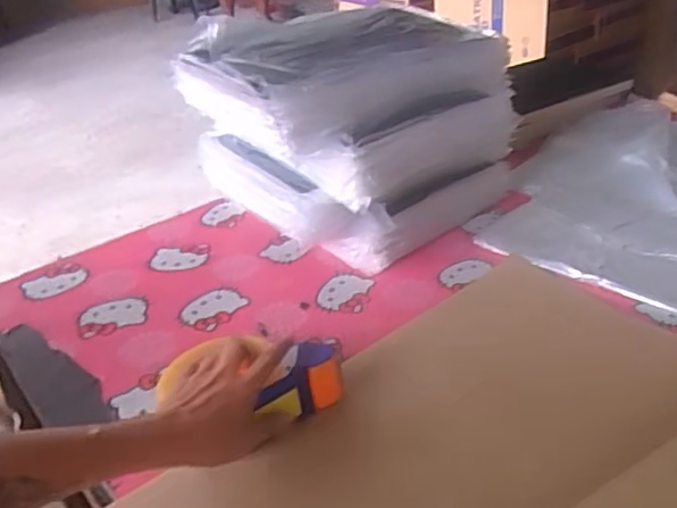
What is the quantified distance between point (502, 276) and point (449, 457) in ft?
0.983

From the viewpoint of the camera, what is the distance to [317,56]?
3.002 ft

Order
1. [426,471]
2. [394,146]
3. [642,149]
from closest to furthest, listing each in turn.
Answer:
[426,471] < [394,146] < [642,149]

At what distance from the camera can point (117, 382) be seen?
0.796 metres

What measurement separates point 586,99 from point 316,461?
1.010m

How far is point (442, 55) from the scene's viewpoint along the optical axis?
927mm

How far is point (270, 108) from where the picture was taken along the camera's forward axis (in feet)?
2.580

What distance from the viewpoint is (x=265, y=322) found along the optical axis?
2.808 ft

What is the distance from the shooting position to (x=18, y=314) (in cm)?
94.8

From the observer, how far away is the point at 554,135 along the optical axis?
1255mm

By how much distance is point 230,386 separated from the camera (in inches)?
24.07

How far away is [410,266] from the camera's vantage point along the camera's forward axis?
91.9cm

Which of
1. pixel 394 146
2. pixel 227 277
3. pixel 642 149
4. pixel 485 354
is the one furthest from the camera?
pixel 642 149

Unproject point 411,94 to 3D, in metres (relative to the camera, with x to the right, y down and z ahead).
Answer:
(0.102, -0.219, 0.879)

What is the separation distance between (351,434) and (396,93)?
17.40 inches

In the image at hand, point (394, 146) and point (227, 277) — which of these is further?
point (227, 277)

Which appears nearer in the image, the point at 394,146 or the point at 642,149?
the point at 394,146

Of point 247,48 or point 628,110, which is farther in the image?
point 628,110

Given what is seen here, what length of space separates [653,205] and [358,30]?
1.874 ft

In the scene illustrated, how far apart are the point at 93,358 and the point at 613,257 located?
2.235 ft

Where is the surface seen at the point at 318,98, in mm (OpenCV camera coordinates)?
(-22, -196, 820)

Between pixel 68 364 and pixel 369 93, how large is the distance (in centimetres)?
49.5

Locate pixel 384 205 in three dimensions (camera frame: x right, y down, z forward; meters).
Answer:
(0.065, -0.067, 0.884)
